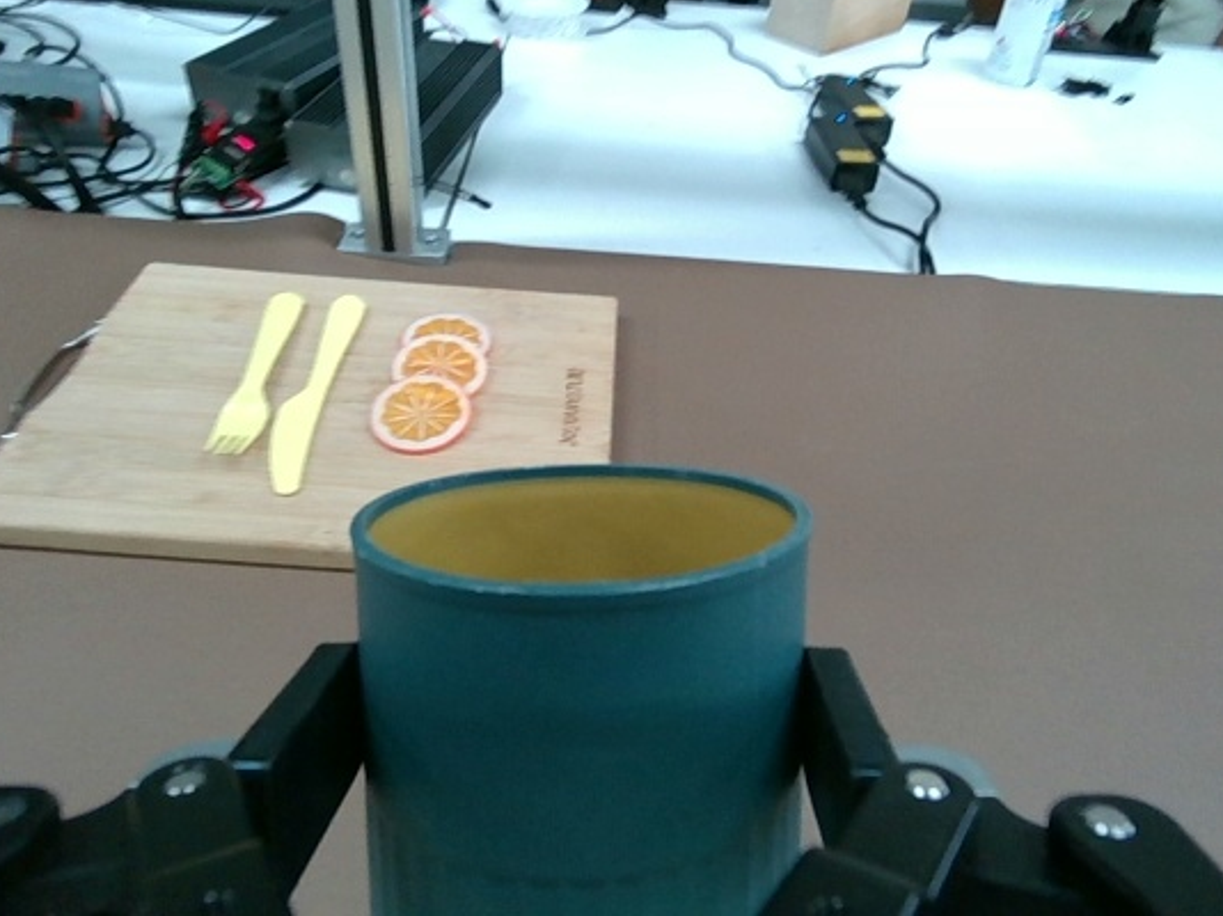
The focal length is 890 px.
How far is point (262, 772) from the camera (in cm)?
11.7
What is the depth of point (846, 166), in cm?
82.7
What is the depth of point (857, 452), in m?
0.549
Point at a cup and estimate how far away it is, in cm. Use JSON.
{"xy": [580, 630], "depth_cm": 11.6}
